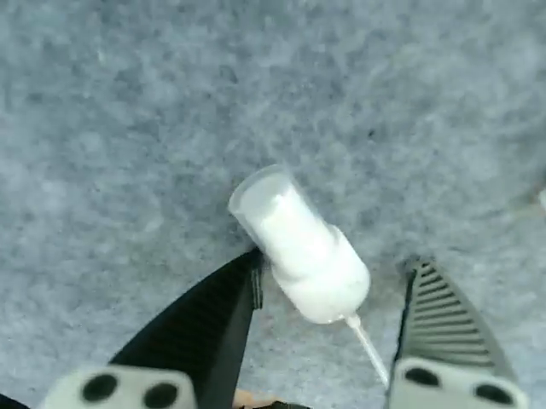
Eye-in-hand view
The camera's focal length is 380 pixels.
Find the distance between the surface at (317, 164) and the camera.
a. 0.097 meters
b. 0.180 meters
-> a
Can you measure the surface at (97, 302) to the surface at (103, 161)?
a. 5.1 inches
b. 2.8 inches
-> b
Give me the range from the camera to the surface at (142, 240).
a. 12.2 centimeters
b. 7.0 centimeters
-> a
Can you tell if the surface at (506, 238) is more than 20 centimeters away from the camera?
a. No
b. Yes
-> a
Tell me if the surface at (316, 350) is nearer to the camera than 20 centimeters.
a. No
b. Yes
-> b
